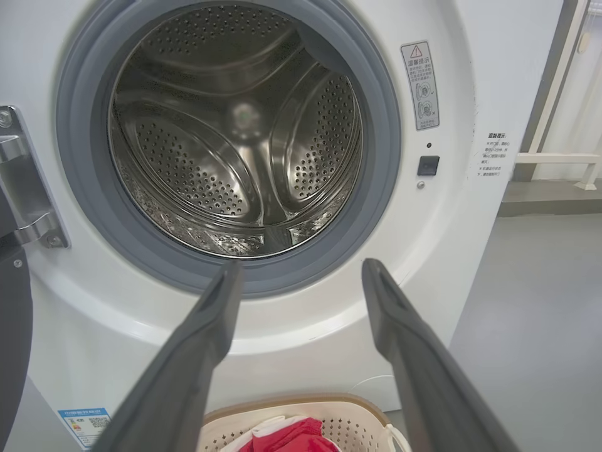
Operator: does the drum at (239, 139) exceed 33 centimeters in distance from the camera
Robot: Yes
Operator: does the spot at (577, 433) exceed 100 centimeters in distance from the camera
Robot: No
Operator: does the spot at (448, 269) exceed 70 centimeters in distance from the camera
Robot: No
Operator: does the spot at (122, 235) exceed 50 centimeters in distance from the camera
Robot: No
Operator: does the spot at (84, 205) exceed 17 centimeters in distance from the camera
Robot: Yes
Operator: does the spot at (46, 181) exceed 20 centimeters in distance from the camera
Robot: Yes
